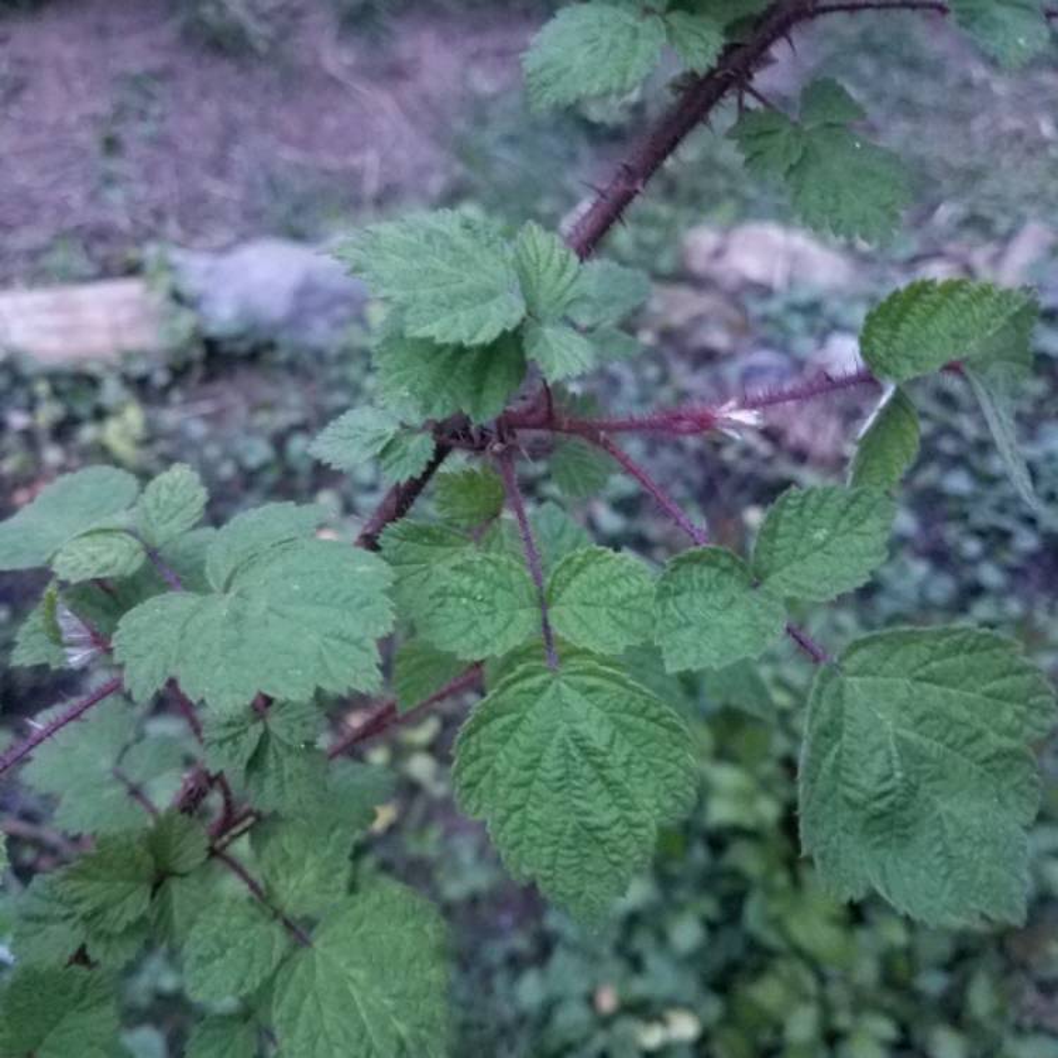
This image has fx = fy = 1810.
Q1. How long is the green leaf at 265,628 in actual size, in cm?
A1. 8.7 centimetres

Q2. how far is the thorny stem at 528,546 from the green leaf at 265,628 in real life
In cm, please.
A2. 9.2 centimetres

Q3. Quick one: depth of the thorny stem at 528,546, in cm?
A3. 60.4 centimetres

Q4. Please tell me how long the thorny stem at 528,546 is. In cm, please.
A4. 7.7 centimetres

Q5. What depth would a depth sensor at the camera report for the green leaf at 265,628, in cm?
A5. 57.5 centimetres

